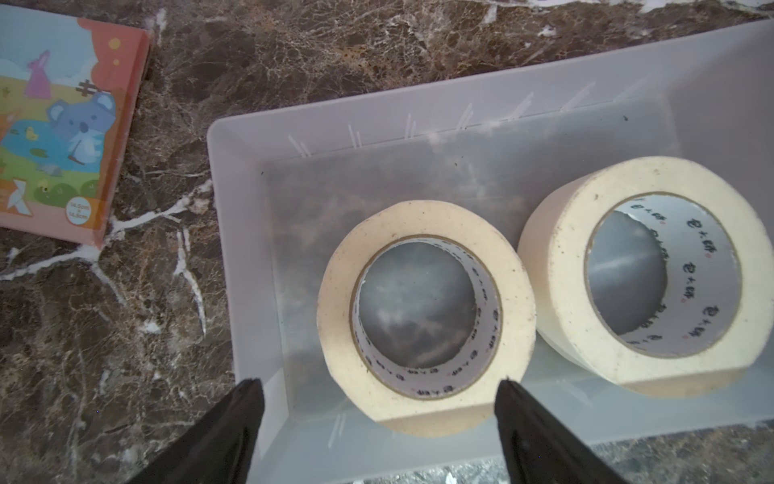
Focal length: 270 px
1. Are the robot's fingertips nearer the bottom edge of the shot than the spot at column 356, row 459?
no
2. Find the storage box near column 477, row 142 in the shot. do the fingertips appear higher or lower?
lower
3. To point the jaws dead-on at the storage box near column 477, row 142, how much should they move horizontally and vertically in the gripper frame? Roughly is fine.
66 millimeters to the right and 60 millimeters up
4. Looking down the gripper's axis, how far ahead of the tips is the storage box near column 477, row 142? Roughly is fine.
about 131 millimeters
